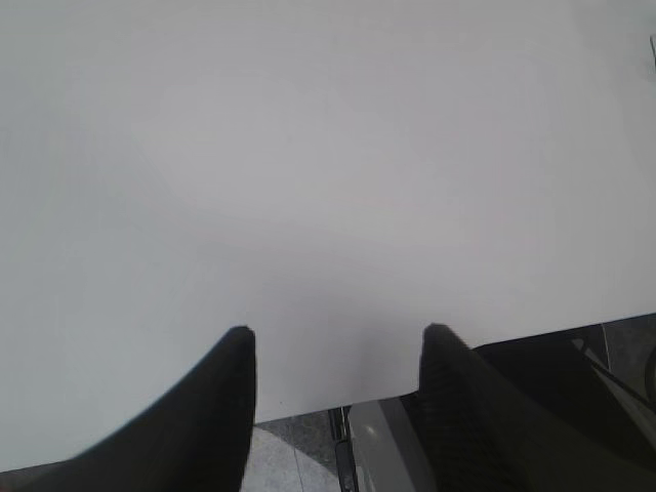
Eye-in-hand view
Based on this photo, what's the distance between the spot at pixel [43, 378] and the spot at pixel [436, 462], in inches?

Estimated: 13.1 inches.

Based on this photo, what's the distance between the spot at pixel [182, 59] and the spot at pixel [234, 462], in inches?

Estimated: 12.3 inches.

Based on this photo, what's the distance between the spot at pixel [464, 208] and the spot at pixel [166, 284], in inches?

Estimated: 8.6 inches.

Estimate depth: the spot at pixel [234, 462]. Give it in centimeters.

Maybe 9.9 centimeters.

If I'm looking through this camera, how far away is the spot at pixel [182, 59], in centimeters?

The depth is 35.2 centimeters.

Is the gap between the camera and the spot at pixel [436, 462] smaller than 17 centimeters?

yes

